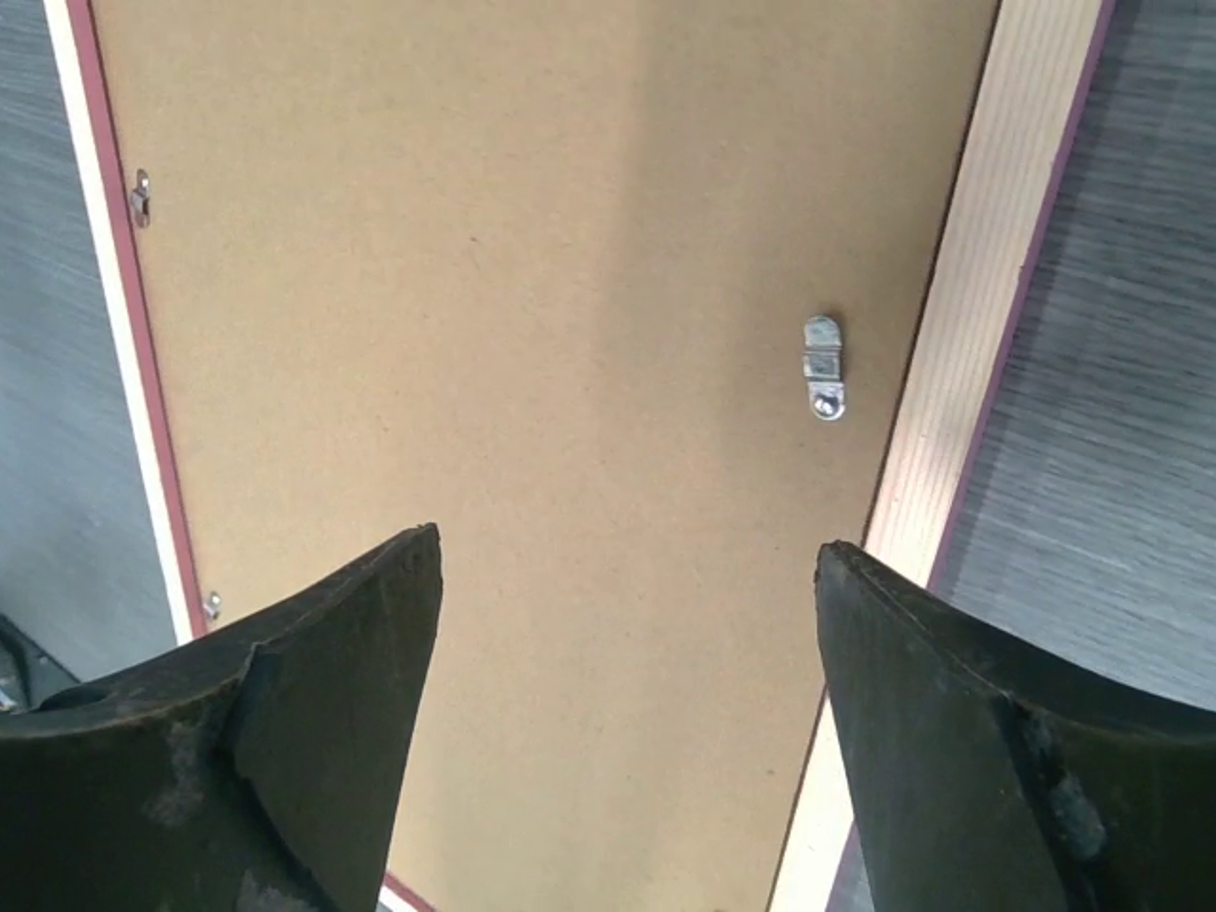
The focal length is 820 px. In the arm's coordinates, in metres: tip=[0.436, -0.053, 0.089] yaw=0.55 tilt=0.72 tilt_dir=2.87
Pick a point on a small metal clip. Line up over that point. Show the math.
Small metal clip: at (819, 361)
Where the gripper would land: (775, 434)
Error right in the image ≈ 0.009 m
Error up in the image ≈ 0.021 m
Image right, in the arm's axes = (cos(yaw), sin(yaw)) = (cos(0.55), sin(0.55)) = (0.853, 0.523)
Image up, in the arm's axes = (-sin(yaw), cos(yaw)) = (-0.523, 0.853)
Move = error right · image right + error up · image up = 0.009 · (0.853, 0.523) + 0.021 · (-0.523, 0.853) = (-0.003, 0.023) m
Goal = tip + move = (0.436, -0.053) + (-0.003, 0.023) = (0.433, -0.030) m
Length of the move = √((-0.003)² + 0.023²) = 0.023 m
Lined up already (within 0.02 m)? 0.023 ≥ 0.02, so no
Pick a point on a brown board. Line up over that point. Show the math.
Brown board: at (517, 209)
Where the gripper would land: (775, 434)
Error right in the image ≈ -0.081 m
Error up in the image ≈ 0.051 m
Image right, in the arm's axes = (cos(yaw), sin(yaw)) = (cos(0.55), sin(0.55)) = (0.853, 0.523)
Image up, in the arm's axes = (-sin(yaw), cos(yaw)) = (-0.523, 0.853)
Move = error right · image right + error up · image up = -0.081 · (0.853, 0.523) + 0.051 · (-0.523, 0.853) = (-0.096, 0.001) m
Goal = tip + move = (0.436, -0.053) + (-0.096, 0.001) = (0.340, -0.052) m
Length of the move = √((-0.096)² + 0.001²) = 0.096 m
Lined up already (within 0.02 m)? 0.096 ≥ 0.02, so no
